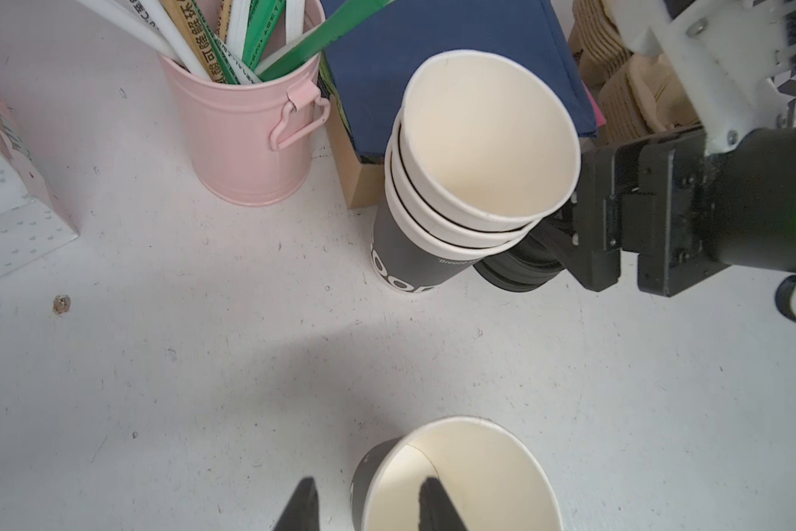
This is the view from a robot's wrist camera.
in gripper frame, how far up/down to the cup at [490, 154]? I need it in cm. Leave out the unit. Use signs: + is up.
4.5
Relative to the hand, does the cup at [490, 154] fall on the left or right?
right
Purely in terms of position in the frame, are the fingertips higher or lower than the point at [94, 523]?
higher
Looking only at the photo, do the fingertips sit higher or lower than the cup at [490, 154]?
lower
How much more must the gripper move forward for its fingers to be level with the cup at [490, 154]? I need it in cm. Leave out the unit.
14.9
